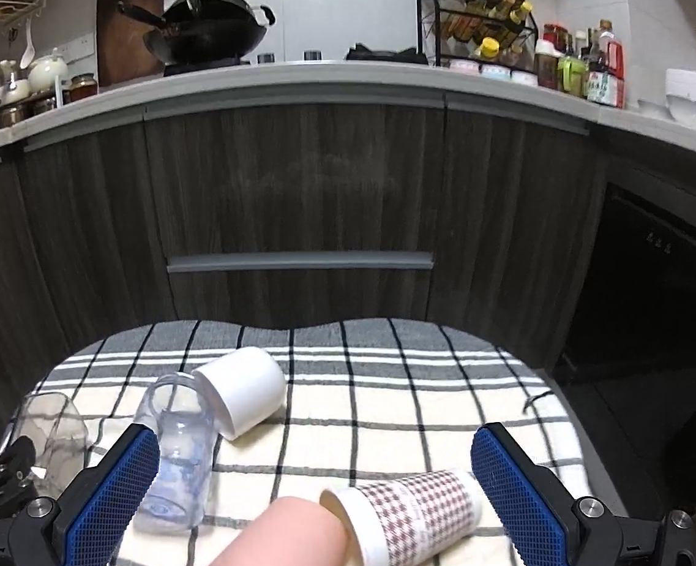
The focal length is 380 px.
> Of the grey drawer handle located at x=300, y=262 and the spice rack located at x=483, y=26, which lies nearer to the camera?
the grey drawer handle
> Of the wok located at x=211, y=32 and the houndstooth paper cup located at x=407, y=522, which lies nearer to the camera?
the houndstooth paper cup
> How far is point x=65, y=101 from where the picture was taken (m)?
0.89 meters
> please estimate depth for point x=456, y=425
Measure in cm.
32 centimeters
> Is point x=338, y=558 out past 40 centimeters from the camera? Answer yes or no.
no
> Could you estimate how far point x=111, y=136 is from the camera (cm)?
63 centimeters
